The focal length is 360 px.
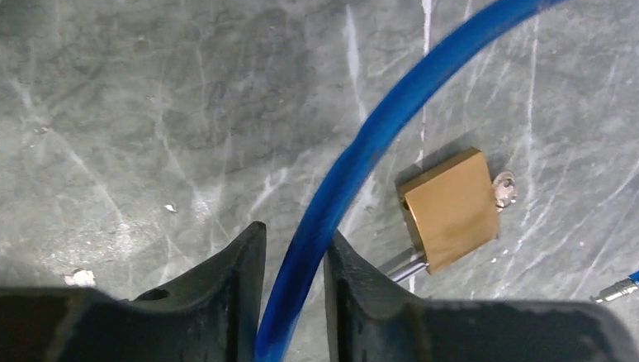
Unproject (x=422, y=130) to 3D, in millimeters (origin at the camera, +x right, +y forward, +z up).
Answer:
(55, 195, 27)

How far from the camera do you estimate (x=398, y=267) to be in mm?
231

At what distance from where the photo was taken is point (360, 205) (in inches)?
7.86

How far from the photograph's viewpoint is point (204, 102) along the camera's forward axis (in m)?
0.150

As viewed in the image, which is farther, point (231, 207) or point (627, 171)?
point (627, 171)

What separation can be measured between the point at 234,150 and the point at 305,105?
0.039m

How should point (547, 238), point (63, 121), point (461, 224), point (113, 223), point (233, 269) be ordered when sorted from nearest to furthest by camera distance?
point (233, 269) → point (63, 121) → point (113, 223) → point (461, 224) → point (547, 238)

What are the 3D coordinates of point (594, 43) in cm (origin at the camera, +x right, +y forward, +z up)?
(16.2, 21.3, 8.1)

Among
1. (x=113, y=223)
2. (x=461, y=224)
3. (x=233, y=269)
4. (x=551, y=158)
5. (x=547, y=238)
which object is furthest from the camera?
(x=547, y=238)

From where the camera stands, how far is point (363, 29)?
0.530 feet

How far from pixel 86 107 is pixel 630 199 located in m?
0.381

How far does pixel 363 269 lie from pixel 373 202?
10.9 centimetres

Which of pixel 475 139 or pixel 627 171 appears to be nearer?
pixel 475 139

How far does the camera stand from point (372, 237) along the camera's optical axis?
0.213m

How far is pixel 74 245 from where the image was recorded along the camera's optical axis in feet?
0.504

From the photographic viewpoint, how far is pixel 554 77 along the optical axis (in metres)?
0.213

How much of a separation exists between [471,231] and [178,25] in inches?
7.42

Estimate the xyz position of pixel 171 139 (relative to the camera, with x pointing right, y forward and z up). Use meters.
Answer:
(-0.063, 0.151, 0.018)

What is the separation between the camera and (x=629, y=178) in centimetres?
28.0

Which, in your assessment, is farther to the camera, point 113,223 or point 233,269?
point 113,223

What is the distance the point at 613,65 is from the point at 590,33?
35 mm

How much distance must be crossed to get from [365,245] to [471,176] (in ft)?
0.234

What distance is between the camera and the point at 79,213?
14.9 cm
